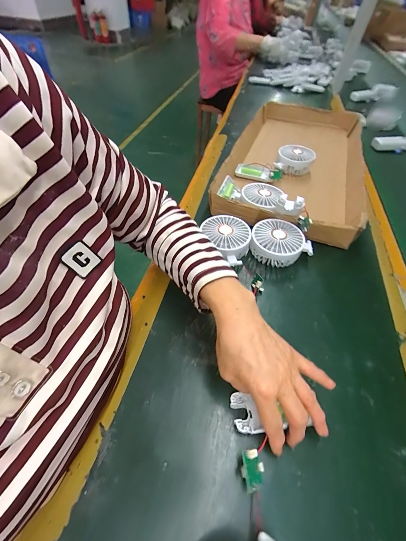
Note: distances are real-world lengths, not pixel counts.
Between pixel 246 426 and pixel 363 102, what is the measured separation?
1306 mm

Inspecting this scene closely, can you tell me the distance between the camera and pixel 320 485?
24.1cm

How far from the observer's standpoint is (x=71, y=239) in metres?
0.20

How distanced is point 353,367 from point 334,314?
0.256 feet

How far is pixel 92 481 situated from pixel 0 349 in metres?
0.17

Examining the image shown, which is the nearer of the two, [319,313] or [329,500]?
[329,500]

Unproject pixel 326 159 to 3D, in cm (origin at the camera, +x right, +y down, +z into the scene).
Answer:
(35.8, -32.0, 70.4)

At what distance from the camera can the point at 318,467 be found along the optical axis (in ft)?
0.82

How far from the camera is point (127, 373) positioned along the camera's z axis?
0.31 m

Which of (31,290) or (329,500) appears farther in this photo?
(329,500)

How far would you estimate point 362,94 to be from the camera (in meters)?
1.01

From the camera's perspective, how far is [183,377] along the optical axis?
0.30 m

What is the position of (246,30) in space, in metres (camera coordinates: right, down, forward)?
(0.248, -1.361, 1.381)

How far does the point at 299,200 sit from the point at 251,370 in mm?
290

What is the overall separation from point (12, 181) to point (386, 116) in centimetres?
118.5

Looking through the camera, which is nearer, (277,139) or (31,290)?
(31,290)

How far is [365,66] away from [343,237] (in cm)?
148.6

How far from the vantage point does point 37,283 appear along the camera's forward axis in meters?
0.17

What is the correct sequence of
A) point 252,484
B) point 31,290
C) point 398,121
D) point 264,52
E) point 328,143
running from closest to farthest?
point 31,290
point 252,484
point 328,143
point 398,121
point 264,52

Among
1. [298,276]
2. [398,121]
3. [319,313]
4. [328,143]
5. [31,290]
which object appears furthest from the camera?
[398,121]

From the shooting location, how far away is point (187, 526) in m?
0.22

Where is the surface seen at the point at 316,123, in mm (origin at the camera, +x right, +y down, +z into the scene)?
(364, -473, 784)

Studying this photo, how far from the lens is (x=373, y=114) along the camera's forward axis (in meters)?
0.89
